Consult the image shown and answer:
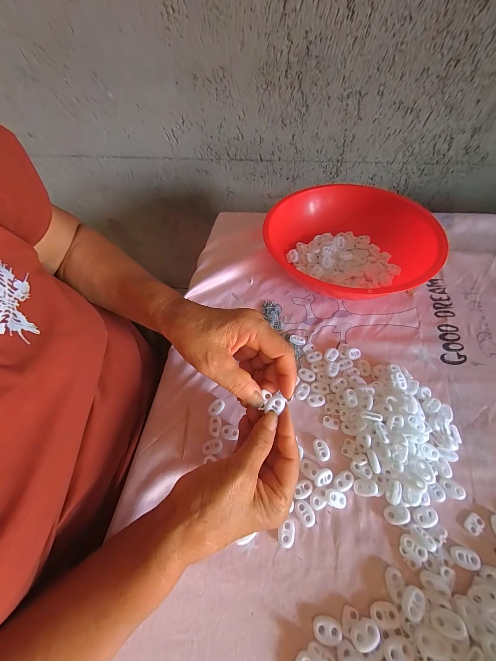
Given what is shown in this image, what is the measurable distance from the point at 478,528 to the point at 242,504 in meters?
0.231

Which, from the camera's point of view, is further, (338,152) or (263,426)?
(338,152)

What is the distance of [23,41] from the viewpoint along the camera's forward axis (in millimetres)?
494

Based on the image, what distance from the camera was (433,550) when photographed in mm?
225

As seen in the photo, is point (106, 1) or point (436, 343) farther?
point (106, 1)

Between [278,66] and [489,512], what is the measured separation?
73.5cm

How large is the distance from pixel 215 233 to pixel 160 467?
39.9 centimetres

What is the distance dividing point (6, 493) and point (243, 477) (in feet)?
0.514

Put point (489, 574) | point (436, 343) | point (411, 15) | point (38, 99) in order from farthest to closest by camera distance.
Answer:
point (38, 99)
point (411, 15)
point (436, 343)
point (489, 574)

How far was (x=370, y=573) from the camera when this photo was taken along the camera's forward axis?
226 mm

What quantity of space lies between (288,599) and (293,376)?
19.1 centimetres

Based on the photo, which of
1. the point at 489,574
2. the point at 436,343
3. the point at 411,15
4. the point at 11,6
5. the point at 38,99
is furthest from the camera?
the point at 38,99

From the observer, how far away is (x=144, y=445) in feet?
0.967

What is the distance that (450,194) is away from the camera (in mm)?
648

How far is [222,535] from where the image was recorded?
0.603 ft

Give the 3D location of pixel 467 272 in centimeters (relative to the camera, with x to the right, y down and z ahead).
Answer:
(35.5, -9.4, 41.1)

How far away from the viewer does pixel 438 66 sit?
46.0cm

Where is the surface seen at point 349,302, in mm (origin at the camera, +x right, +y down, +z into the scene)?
(154, -42, 387)

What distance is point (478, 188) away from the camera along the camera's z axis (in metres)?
0.628

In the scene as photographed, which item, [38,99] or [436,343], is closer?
[436,343]

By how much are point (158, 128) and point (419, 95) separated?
550 millimetres

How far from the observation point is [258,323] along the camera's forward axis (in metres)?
0.221

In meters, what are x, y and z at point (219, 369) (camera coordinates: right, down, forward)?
(-0.024, 0.033, 0.217)
